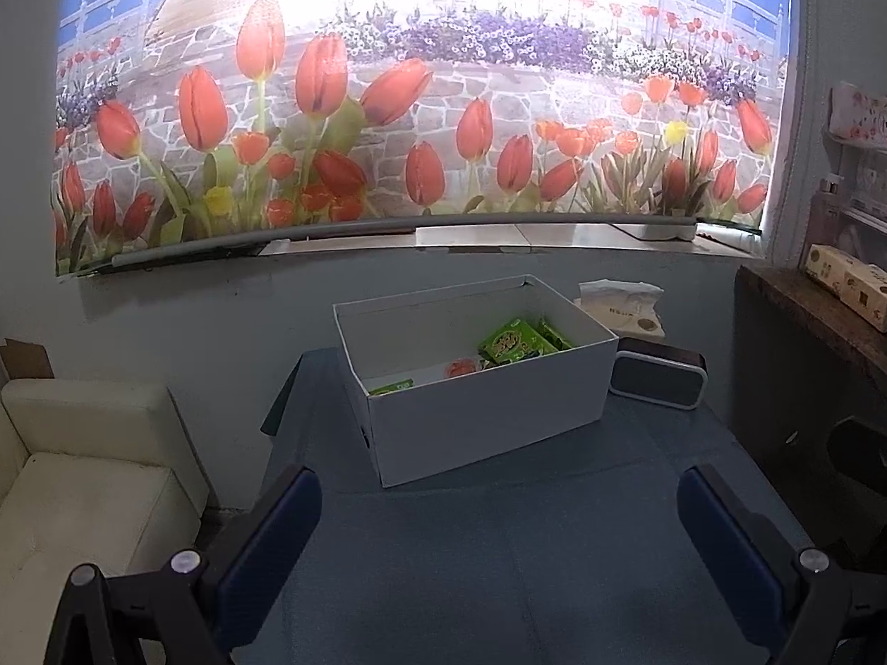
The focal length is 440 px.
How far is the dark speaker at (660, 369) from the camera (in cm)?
61.6
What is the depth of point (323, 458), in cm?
44.9
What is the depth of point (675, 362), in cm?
54.6
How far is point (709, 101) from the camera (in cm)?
67.4
